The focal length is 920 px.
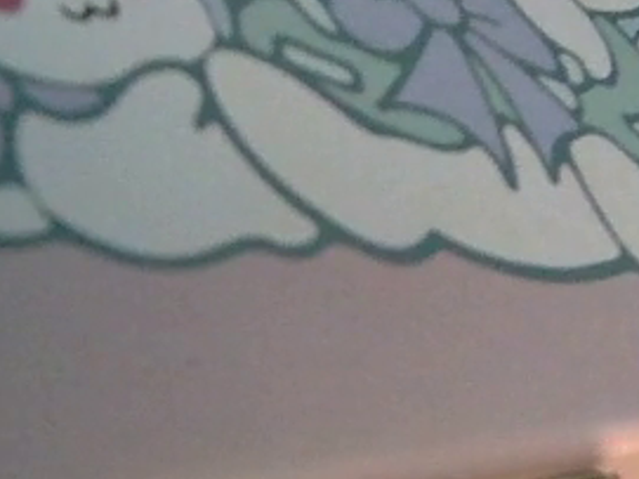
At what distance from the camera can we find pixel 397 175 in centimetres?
5.9

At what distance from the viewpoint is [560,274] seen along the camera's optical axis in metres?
0.062

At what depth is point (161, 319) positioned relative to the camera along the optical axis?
1.82 inches

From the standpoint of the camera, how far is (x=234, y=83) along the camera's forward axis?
56mm

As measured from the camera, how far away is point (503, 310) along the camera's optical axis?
2.27 inches

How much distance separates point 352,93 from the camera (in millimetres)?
61

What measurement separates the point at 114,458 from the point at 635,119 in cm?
5.2

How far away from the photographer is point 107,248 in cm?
4.7

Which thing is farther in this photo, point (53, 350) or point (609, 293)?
point (609, 293)

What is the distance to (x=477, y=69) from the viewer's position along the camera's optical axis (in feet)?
0.224

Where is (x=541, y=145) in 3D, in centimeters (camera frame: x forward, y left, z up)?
(6.8, -1.6, 0.7)

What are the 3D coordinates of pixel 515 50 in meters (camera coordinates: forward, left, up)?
(0.072, -0.015, 0.014)

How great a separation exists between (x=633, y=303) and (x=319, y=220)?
2.4 centimetres

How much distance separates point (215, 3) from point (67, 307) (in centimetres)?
2.3

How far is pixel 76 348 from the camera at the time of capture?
44 mm

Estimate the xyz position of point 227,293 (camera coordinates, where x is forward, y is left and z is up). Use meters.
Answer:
(0.049, 0.005, -0.003)

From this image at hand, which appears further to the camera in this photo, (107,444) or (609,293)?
(609,293)
